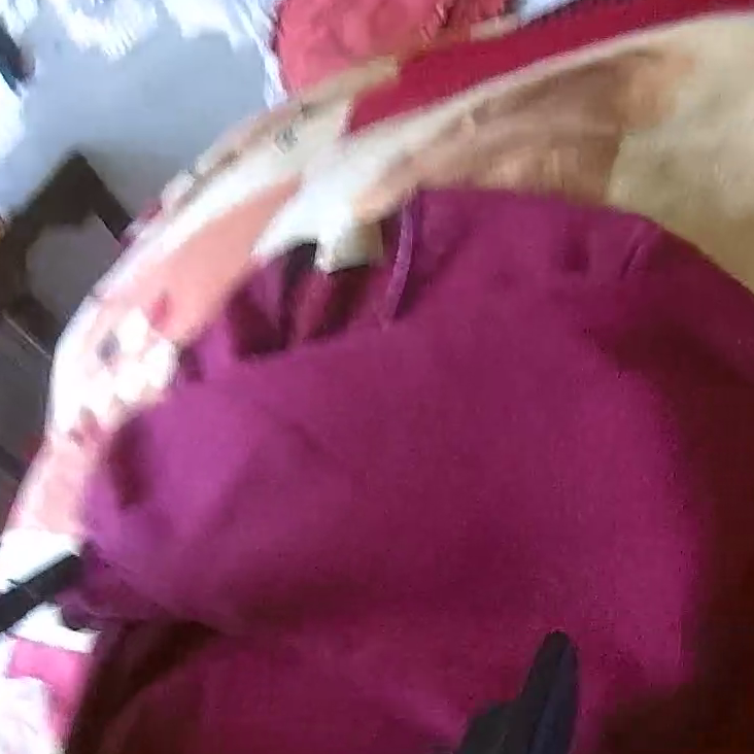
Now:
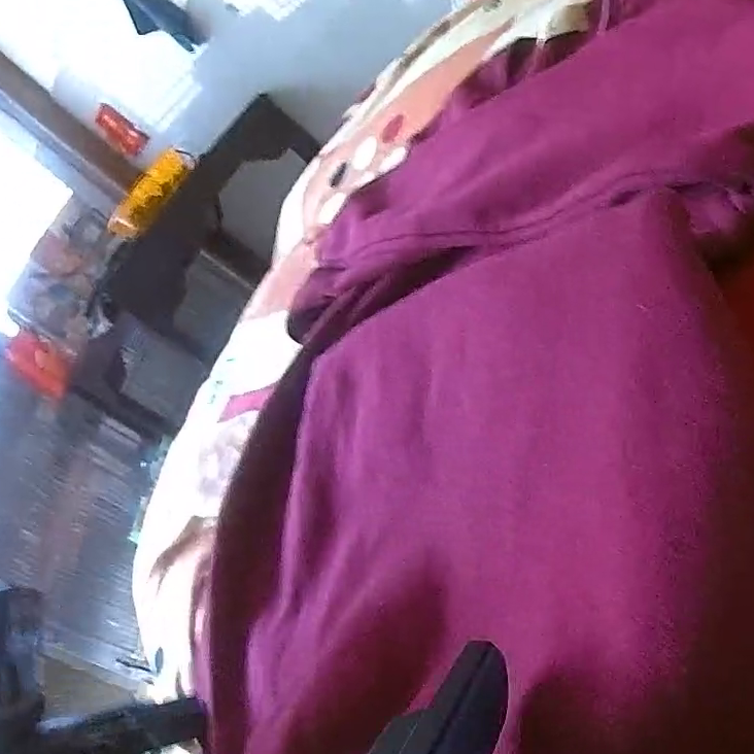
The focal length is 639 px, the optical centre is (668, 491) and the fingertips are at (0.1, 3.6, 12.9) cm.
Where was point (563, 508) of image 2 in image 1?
out of view
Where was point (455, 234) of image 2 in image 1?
[222, 619]
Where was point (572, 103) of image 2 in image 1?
[355, 441]
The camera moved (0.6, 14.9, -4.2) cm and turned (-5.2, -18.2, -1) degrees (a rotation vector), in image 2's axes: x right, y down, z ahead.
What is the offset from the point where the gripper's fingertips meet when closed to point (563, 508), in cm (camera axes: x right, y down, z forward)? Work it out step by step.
In image 1: out of view, so can't triangulate
Estimated depth ~ 13.9 cm
Right of the camera = (x - centre x) * depth / focal length = (563 - 668) * 13.9 / 639 = -2.3 cm
Down from the camera = (y - centre y) * depth / focal length = (508 - 491) * 13.9 / 639 = 0.4 cm
Offset = (right, down, depth) - fingertips = (-2.3, 0.4, 13.9) - (0.1, 3.6, 12.9) = (-2.4, -3.2, 1.0) cm
Between the fingers? no
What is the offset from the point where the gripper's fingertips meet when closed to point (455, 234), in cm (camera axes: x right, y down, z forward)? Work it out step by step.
In image 1: (222, 619)
Lens distortion: too large to triangulate
Estimated depth ~ 27.3 cm
Right of the camera ~ -10.1 cm
Down from the camera ~ -12.2 cm
Offset = (right, down, depth) - fingertips = (-10.1, -12.2, 27.3) - (0.1, 3.6, 12.9) = (-10.2, -15.8, 14.4) cm
Between the fingers? no
